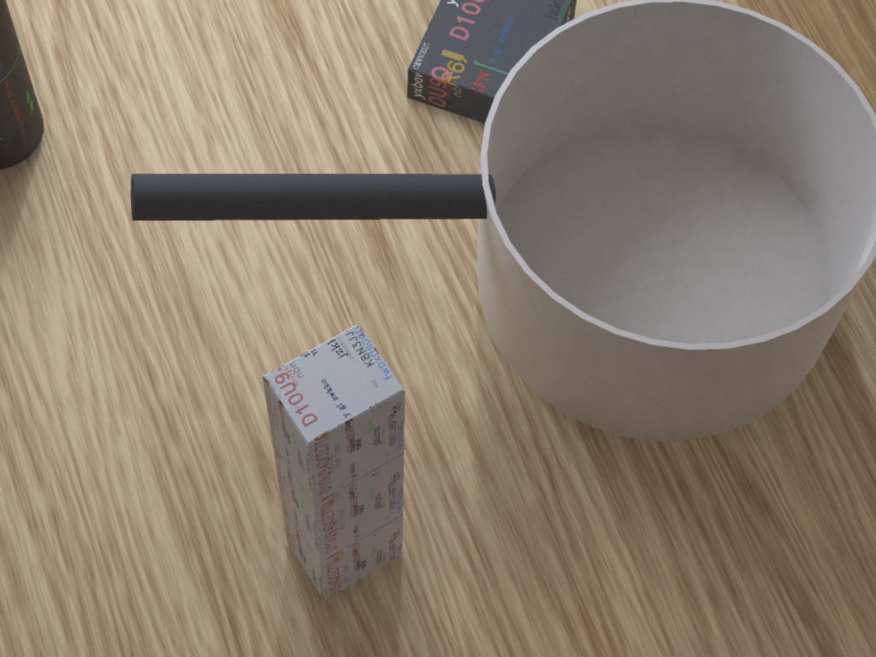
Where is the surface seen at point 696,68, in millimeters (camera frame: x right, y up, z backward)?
(138, 139, -966)

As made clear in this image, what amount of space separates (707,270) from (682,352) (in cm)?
15.2

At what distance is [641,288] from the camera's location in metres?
0.971

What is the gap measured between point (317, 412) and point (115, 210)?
1.029ft

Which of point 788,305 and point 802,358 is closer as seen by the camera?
point 802,358

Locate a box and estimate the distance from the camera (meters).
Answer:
(339,458), 0.747 meters

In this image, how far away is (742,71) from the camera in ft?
3.135

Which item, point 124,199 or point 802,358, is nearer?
point 802,358

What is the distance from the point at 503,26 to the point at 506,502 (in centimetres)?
27.5

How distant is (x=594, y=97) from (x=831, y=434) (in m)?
0.221

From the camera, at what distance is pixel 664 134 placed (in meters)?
1.015

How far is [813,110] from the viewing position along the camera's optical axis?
94.0 cm

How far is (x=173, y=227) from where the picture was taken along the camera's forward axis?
0.986 m

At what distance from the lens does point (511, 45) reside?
3.310ft

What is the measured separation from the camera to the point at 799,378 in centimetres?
93.3

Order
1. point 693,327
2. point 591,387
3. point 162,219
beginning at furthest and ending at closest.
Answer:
point 693,327 → point 591,387 → point 162,219

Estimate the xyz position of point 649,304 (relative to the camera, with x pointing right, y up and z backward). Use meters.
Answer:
(0.113, 0.013, -0.967)

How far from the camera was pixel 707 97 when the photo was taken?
3.231 ft
